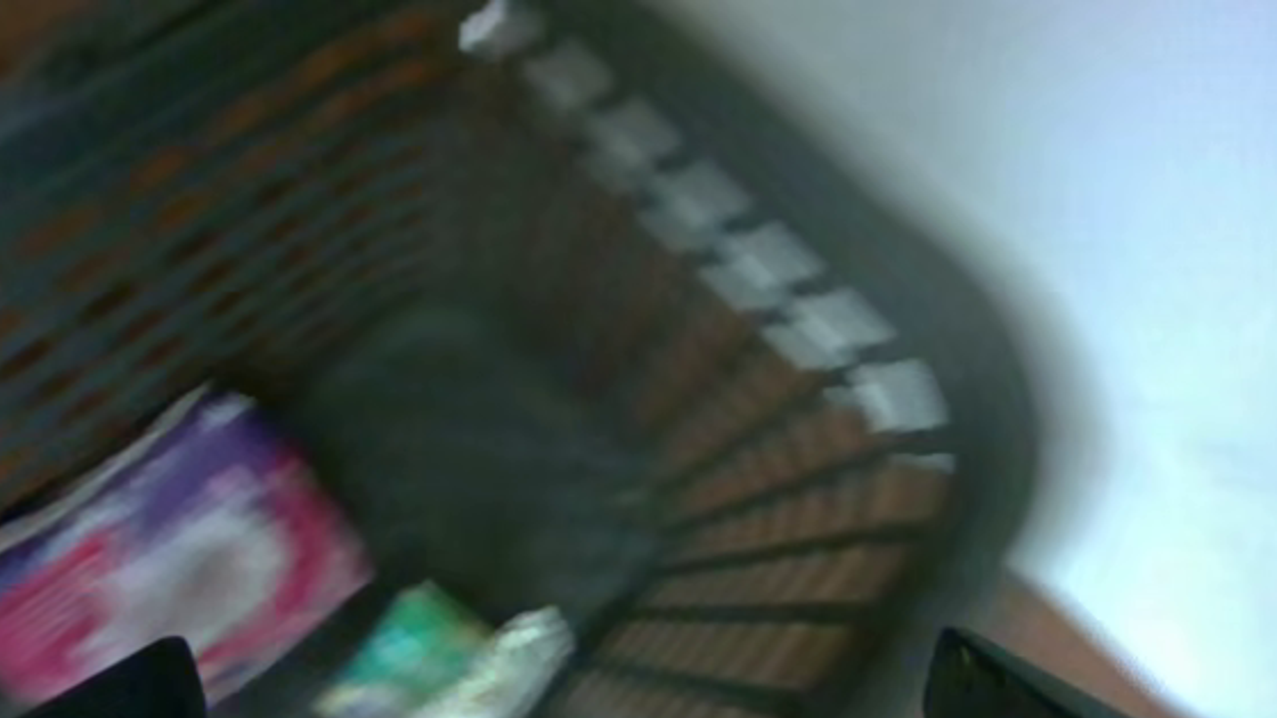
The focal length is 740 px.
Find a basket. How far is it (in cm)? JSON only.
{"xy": [637, 374], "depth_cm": 39.1}
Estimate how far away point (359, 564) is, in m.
0.377
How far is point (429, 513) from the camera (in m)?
0.426
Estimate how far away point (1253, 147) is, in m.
0.277
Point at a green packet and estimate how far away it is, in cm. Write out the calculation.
Location: (427, 639)
Edges: (366, 641), (434, 694)
Apparent span = sqrt((434 - 366)**2 + (694 - 641)**2) = 86 px
Actual span ~ 4.4 cm
Depth = focal length * actual span / apparent span = 740 * 4.4 / 86 = 37.9 cm
